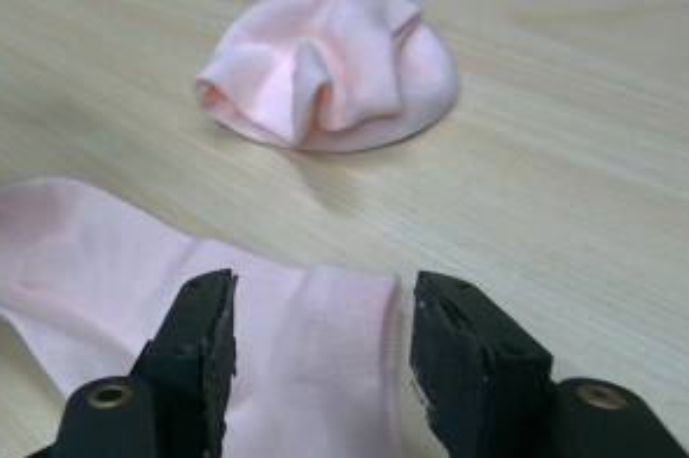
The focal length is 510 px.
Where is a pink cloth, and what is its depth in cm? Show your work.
Location: (330, 78)
Opposite edges: (199, 75), (456, 75)
Size in pixels = 456 − 199 = 257 px
Real size ≈ 9.5 cm
Distance = focal length × real size ÷ size in pixels = 510 × 9.5 ÷ 257 = 18.9 cm
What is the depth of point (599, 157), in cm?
16.0
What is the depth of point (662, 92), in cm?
16.4
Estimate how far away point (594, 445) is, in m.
0.059
